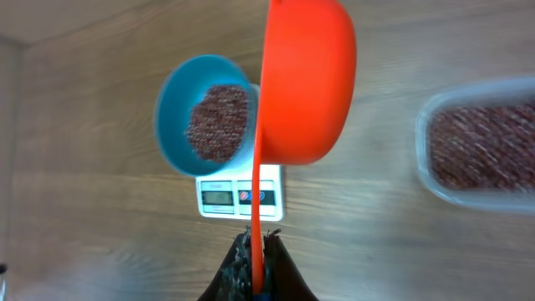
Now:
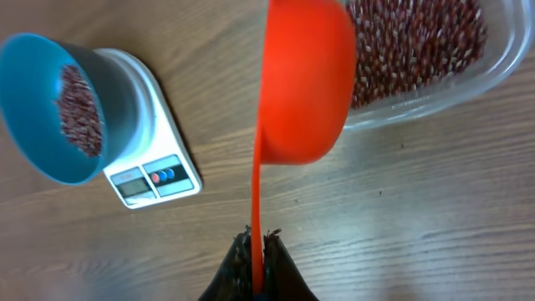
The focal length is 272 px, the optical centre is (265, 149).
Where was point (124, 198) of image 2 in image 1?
[203, 204]
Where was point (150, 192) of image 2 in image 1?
[230, 207]
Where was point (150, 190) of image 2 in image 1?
[231, 204]
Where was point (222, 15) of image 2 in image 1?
[356, 87]
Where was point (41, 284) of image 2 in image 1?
[71, 260]
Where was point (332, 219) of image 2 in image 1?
[401, 287]
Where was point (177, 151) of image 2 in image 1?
[276, 179]
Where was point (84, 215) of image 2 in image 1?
[152, 208]
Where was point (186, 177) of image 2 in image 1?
[273, 204]
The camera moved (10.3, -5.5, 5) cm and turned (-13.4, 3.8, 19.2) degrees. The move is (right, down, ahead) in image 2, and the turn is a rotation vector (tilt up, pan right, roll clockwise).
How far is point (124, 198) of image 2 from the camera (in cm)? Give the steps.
In image 1: (203, 204)
Lens distortion: small
Corrected for the turn = (203, 204) rotated by (13.4, -3.8, -19.2) degrees = (197, 161)
Parallax in x = 197 - 124 = 73 px
Pixels from centre = 197 - 265 = -68 px
Depth = (focal length * move right - pixels from centre * move ahead) / parallax = (272 * 10.3 - (-68) * 5) / 73 = (2801.6 - (-340)) / 73 = 3141.6 / 73 = 43.0 cm
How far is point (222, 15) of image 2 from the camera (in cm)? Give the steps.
In image 1: (356, 87)
Lens distortion: small
Corrected for the turn = (356, 87) rotated by (13.4, -3.8, -19.2) degrees = (306, -9)
Parallax in x = 306 - 222 = 84 px
Pixels from centre = 306 - 265 = 41 px
Depth = (focal length * move right - pixels from centre * move ahead) / parallax = (272 * 10.3 - 41 * 5) / 84 = (2801.6 - 205) / 84 = 2596.6 / 84 = 30.9 cm
